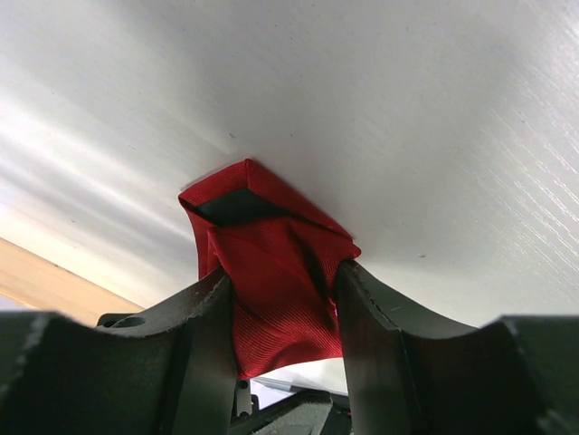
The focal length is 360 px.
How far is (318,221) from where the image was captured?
0.361 ft

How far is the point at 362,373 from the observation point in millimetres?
89

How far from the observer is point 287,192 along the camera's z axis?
0.104 m

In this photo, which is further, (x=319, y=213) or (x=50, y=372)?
(x=319, y=213)

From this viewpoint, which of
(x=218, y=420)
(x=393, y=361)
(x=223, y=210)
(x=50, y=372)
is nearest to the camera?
(x=50, y=372)

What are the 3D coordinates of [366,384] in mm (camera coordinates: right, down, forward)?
(20, 42, 83)

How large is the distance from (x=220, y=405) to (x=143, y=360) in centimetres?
5.4

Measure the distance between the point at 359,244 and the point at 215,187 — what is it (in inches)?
2.12

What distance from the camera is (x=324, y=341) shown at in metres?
0.120

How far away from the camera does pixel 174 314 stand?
77mm

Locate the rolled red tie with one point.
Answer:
(276, 273)

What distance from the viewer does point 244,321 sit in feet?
0.377

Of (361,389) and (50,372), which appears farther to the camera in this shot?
(361,389)

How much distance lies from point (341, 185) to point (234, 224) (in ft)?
0.136

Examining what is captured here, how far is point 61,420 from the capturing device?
1.38 inches

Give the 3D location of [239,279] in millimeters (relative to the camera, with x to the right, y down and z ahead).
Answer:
(-17, 21, 116)

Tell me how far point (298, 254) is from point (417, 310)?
0.150 feet

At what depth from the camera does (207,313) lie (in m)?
0.081
